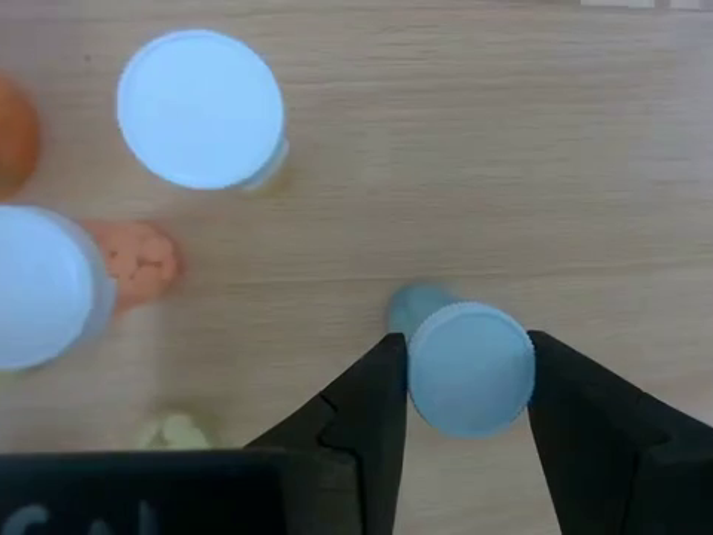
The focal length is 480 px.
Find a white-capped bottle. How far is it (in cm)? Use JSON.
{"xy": [202, 110], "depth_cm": 7.6}
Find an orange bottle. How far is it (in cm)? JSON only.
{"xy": [21, 287], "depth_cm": 7.3}
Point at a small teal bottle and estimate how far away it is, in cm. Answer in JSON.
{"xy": [470, 369], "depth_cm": 9.4}
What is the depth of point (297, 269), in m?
0.141
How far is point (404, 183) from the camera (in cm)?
14.6
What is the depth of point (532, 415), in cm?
9.8
